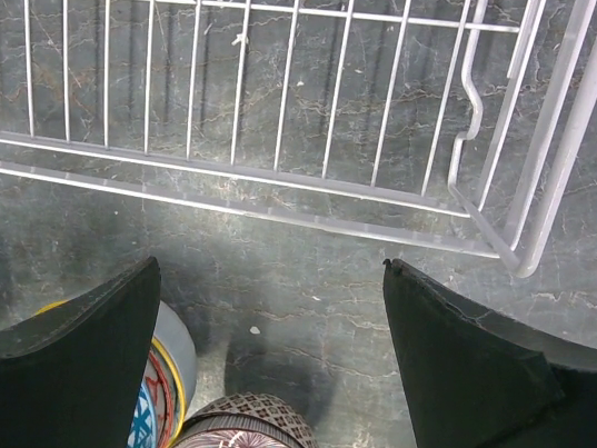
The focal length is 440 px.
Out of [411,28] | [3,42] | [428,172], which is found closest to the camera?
[411,28]

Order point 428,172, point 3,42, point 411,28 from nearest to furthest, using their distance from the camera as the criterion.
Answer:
point 411,28
point 428,172
point 3,42

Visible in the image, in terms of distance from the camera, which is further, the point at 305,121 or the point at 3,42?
the point at 3,42

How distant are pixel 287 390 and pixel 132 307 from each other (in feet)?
0.799

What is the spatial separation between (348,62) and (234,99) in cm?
7.6

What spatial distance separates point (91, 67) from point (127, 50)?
0.099ft

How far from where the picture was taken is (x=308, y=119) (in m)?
0.274

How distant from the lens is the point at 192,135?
0.953 ft

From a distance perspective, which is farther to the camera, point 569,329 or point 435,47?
point 569,329

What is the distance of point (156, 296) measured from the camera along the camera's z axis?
142 mm

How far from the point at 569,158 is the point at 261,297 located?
8.99 inches

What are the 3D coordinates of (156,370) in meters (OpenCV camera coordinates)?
(-0.083, 0.086, 0.248)

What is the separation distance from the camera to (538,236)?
0.437 ft

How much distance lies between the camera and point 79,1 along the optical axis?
279 mm

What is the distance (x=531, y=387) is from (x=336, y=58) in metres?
0.231

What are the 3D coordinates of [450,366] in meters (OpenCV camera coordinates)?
(0.033, 0.031, 0.095)

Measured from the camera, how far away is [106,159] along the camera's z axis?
308 millimetres

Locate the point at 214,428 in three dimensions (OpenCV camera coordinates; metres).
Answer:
(-0.052, 0.126, 0.264)

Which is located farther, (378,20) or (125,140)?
(125,140)

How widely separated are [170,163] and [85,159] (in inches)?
2.74

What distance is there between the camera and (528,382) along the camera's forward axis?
0.218 ft

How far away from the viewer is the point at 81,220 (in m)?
0.325

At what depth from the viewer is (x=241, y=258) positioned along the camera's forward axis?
1.015 ft
